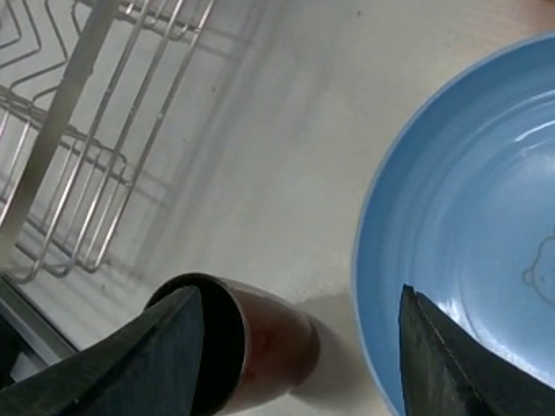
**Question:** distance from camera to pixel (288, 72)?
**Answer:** 40.4 cm.

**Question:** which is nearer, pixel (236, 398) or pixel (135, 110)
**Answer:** Pixel (236, 398).

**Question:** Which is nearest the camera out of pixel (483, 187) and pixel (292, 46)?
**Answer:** Pixel (483, 187).

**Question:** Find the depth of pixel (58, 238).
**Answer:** 49.8 cm.

